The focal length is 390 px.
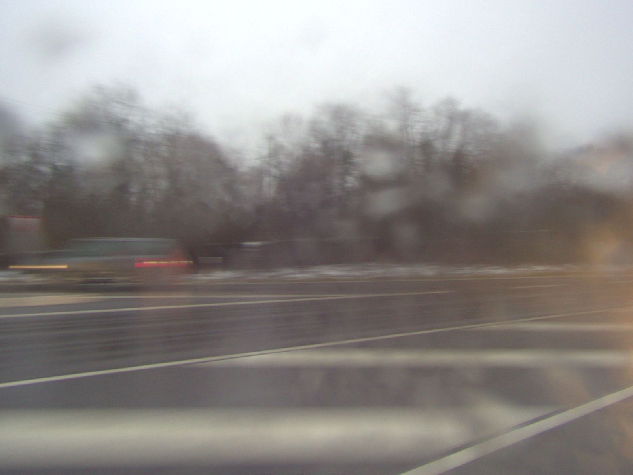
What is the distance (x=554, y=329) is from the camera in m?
7.32

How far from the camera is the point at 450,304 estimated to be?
82.2 ft

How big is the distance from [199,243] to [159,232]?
2.24 m

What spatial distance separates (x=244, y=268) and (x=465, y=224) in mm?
14526

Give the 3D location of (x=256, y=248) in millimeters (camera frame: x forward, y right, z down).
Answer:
(22200, -3481, 619)

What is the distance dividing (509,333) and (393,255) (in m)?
16.1

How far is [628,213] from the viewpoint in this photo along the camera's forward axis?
3228cm

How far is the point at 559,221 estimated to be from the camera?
2886 cm

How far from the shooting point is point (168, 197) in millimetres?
20613

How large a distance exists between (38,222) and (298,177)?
1247 cm

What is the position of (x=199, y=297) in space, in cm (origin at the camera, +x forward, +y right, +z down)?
(1008, -308, 151)

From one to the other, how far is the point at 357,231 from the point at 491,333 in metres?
16.8

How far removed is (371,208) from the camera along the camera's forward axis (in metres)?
23.7

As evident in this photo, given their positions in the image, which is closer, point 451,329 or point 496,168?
point 451,329

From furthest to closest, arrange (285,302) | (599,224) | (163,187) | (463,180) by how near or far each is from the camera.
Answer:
(599,224)
(463,180)
(163,187)
(285,302)

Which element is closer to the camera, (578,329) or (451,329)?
(451,329)

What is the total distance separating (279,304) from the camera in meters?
9.51

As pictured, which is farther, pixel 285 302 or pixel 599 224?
pixel 599 224

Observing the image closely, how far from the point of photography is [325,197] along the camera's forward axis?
22721 millimetres

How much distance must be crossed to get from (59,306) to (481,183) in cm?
2512

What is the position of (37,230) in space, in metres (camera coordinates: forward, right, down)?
(16.38, -12.09, -0.27)

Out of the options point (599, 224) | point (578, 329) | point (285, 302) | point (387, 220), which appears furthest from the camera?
point (599, 224)

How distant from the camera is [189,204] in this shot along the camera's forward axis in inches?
808
